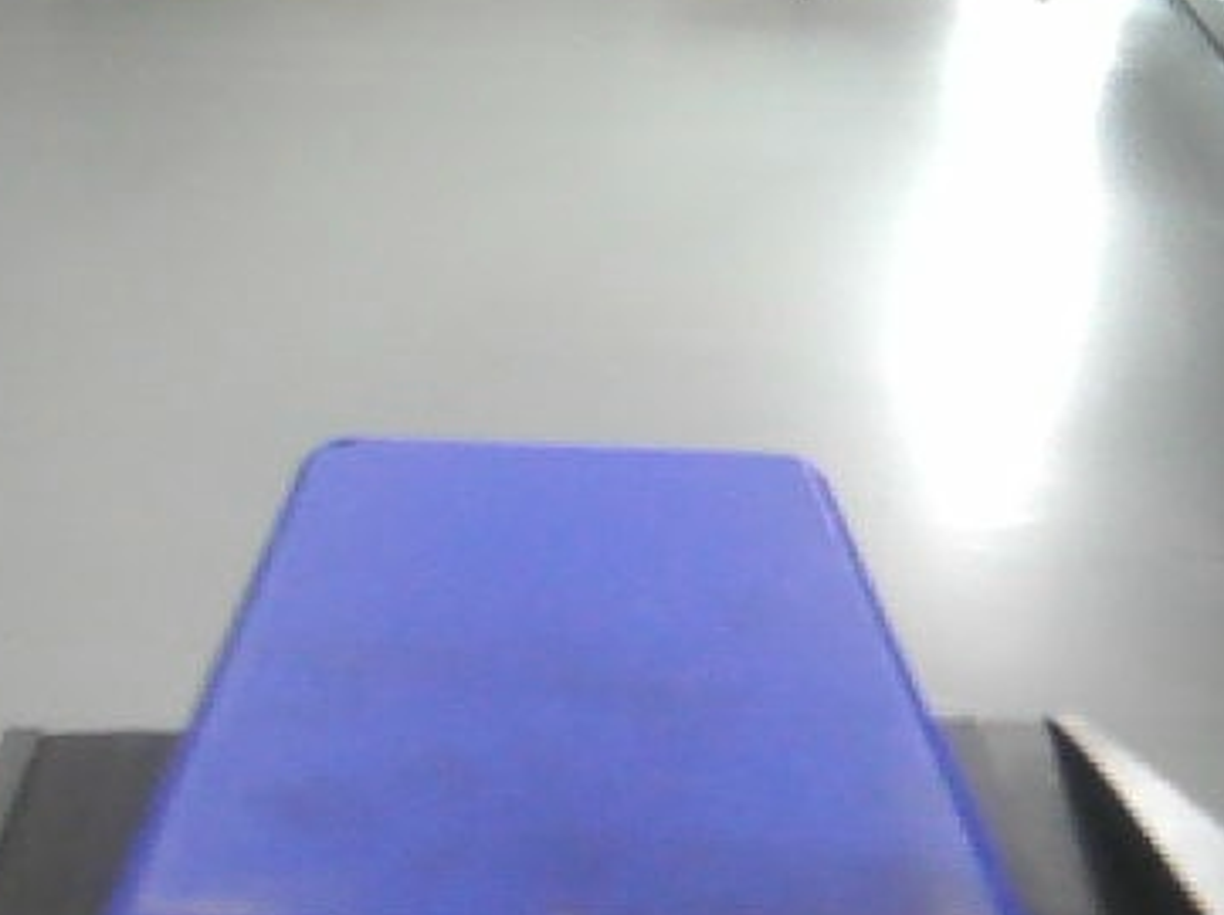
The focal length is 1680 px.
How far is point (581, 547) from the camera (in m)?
0.104
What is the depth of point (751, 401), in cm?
205.2
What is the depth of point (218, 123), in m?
2.789
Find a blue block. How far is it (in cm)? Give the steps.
Pixel: (564, 909)
Edges: (137, 847), (988, 847)
Size in the image = 988 − 137 = 851 px
True size ≈ 3.9 cm
Depth = focal length × true size ÷ size in the image = 1680 × 3.9 ÷ 851 = 7.7 cm
